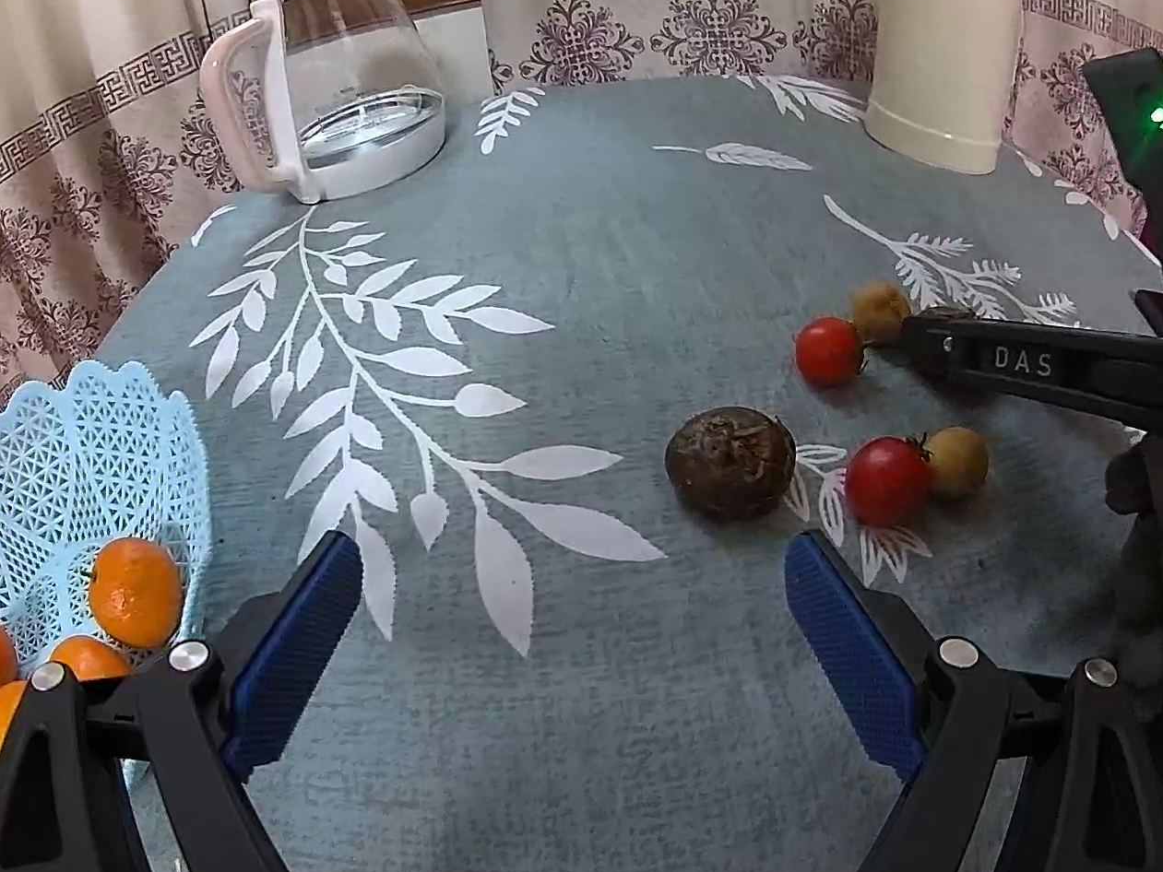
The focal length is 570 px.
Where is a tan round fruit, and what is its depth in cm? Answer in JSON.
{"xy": [955, 450], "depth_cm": 15.8}
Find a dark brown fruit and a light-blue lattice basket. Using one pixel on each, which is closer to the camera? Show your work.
Dark brown fruit: at (730, 463), depth ≈ 16.8 cm
Light-blue lattice basket: at (100, 459), depth ≈ 18.8 cm
Compare the depths: 16.8 < 18.8
Closer: dark brown fruit
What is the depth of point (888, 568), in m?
0.15
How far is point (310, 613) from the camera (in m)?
0.09
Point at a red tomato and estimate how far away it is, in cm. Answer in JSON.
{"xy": [889, 476], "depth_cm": 15.4}
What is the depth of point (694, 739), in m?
0.12
